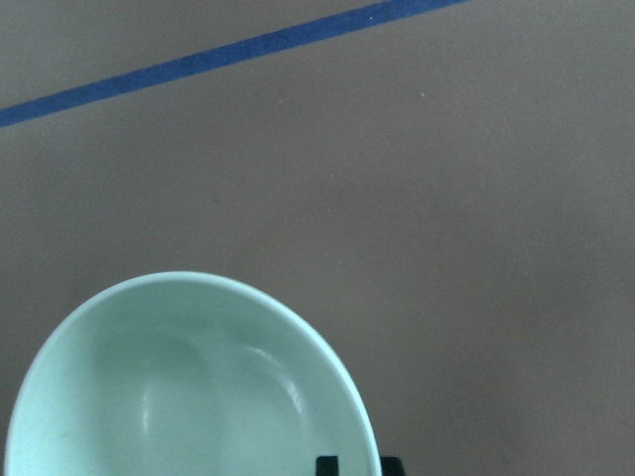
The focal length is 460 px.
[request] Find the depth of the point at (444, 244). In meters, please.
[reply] 0.192 m.
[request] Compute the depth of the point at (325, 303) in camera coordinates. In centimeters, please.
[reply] 20.3 cm.
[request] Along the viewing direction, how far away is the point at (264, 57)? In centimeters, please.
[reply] 21.6 cm.
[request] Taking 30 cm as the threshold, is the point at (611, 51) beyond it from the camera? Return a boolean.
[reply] False
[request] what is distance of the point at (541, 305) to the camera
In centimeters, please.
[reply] 18.2 cm.
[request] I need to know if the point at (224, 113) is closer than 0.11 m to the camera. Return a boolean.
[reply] False
